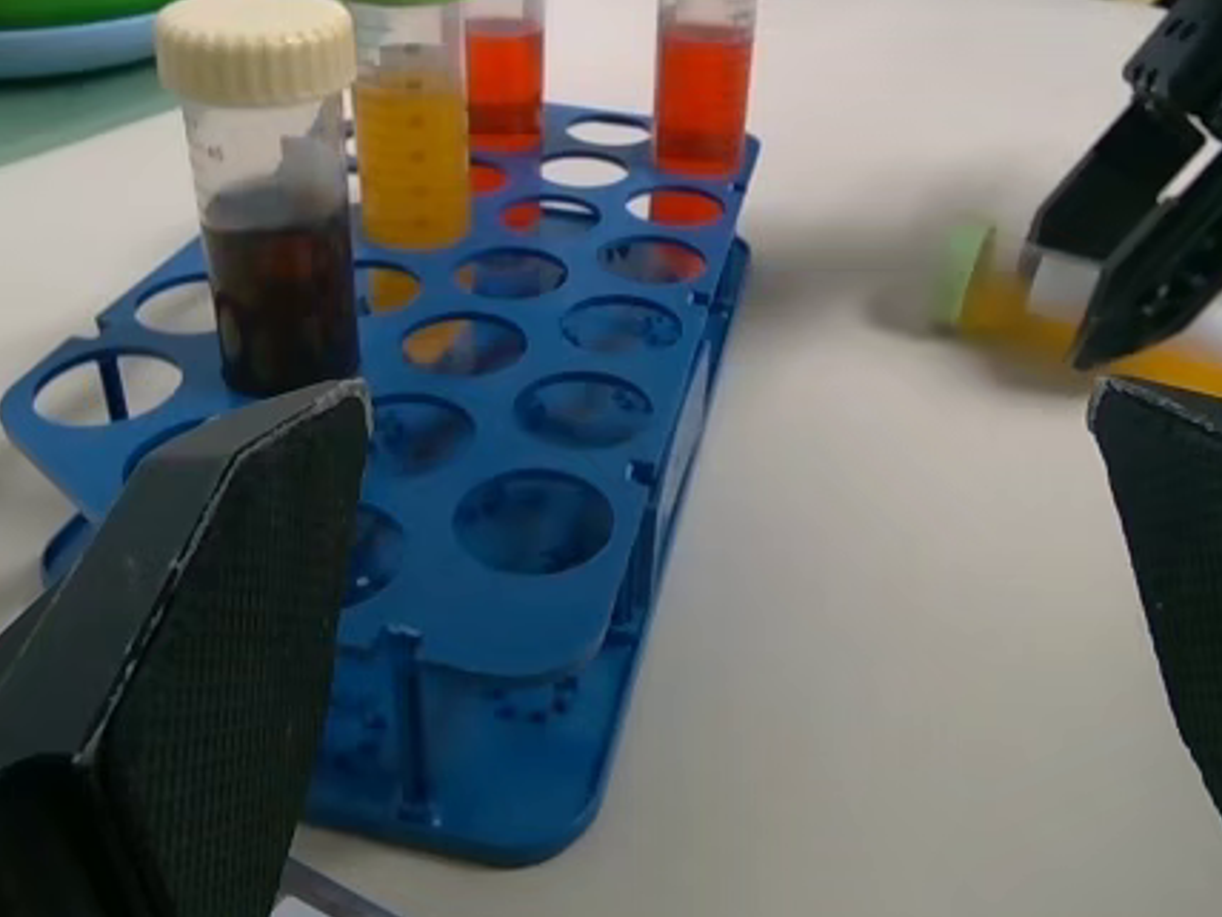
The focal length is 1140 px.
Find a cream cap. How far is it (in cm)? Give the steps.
Location: (241, 47)
Edges: (158, 48), (352, 48)
Span in the image = 352 - 158 = 194 px
True span ~ 3.3 cm
Distance = focal length * true span / span in the image = 1140 * 3.3 / 194 = 19.4 cm
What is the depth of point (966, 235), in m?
0.36
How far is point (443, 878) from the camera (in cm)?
18.7
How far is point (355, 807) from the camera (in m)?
0.19
